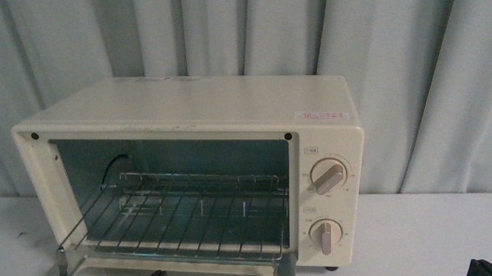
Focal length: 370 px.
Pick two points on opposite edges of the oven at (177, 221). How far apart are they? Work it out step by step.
Real span ~ 35.1 cm
Opposite edges: (44, 209), (353, 239)
Span in the image = sqrt((353 - 44)**2 + (239 - 209)**2) = 310 px
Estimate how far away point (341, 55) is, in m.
0.50
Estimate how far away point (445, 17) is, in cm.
48.8
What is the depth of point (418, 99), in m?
0.54
